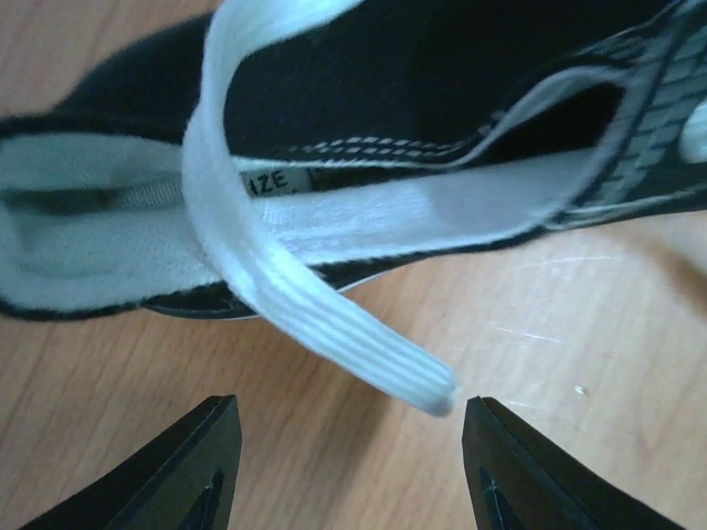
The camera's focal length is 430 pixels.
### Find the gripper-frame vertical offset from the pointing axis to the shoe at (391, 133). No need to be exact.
It's 6cm up in the gripper's frame.

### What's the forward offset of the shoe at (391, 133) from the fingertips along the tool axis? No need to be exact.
The shoe at (391, 133) is 1cm ahead.

